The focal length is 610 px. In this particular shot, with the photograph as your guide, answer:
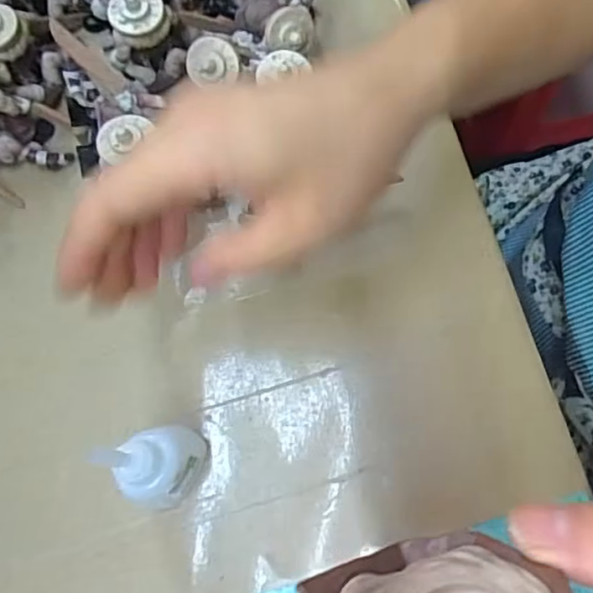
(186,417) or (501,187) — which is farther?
(501,187)

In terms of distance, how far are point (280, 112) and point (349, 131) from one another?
0.025 metres

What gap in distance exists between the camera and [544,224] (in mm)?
406

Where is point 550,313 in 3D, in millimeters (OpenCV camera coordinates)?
(171, 11, 394)

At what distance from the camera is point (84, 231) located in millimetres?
218

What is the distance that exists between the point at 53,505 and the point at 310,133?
21.3cm

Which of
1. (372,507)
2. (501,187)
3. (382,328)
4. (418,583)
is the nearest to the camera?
(418,583)

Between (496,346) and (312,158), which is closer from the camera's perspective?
(312,158)

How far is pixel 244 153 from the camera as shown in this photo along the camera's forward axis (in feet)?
0.673

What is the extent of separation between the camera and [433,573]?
6.15 inches

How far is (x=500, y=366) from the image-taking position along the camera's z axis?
0.304 meters

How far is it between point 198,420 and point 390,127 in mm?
170

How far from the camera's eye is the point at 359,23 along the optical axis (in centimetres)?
36.9

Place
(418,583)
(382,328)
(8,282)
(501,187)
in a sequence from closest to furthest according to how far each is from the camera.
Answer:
(418,583) < (382,328) < (8,282) < (501,187)

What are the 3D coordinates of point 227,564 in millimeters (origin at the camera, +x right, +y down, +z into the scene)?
(-29, 120, 289)

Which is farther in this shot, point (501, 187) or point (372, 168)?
point (501, 187)

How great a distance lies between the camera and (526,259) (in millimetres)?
411

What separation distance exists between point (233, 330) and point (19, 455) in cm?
11.3

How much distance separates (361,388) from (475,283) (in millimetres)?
82

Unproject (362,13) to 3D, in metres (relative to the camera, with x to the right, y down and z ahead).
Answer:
(0.042, -0.176, 0.372)

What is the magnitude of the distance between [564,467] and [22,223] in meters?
0.306

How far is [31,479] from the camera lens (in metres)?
0.309

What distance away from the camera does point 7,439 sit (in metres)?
0.316
